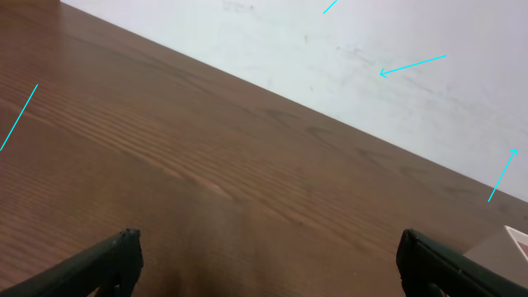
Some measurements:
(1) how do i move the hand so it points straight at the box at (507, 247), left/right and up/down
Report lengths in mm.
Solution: 252 right / 140 down
